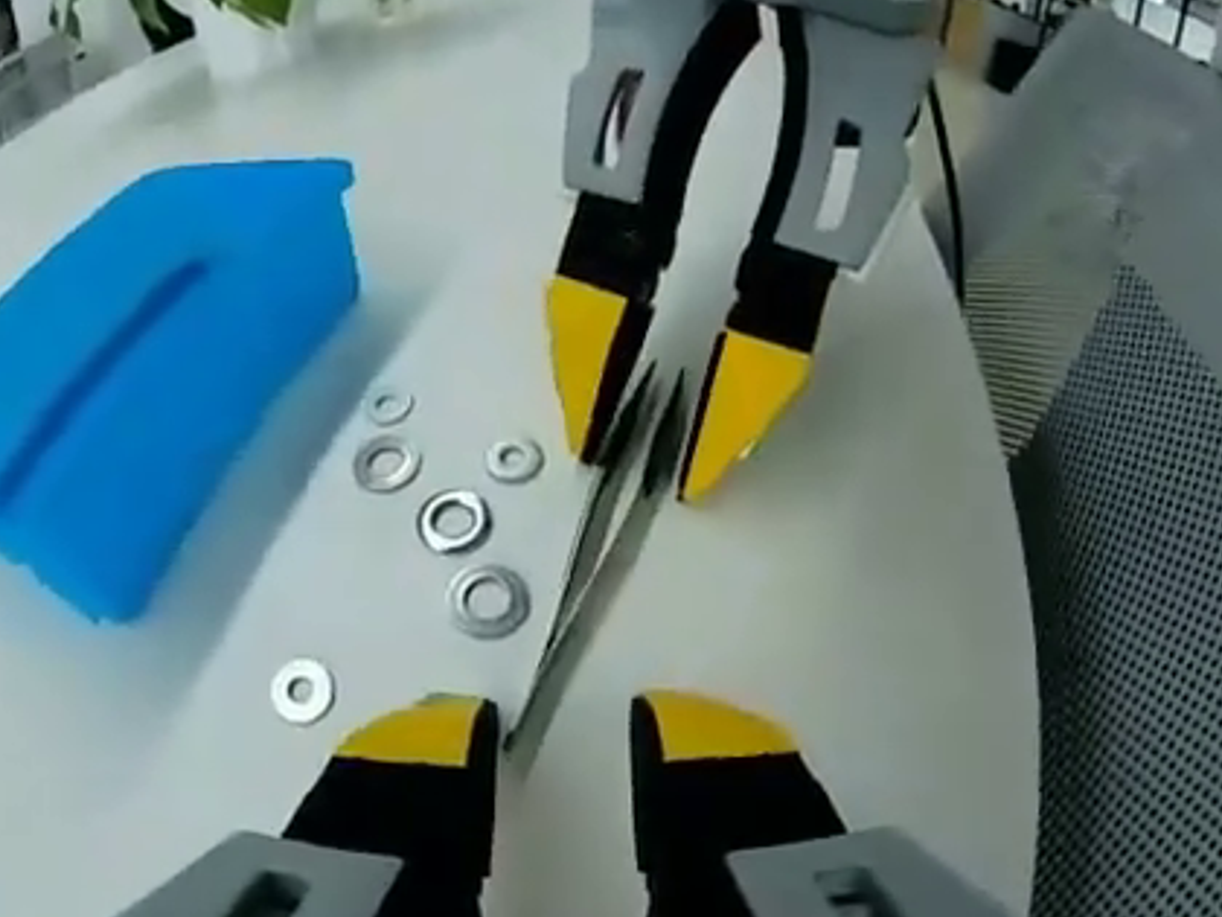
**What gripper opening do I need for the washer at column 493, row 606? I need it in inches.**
Approximately 0.8 inches.

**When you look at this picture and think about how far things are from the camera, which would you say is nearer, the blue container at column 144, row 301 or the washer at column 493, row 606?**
The washer, by the look of it.

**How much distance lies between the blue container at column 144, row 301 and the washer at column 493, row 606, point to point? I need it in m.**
roughly 0.211 metres

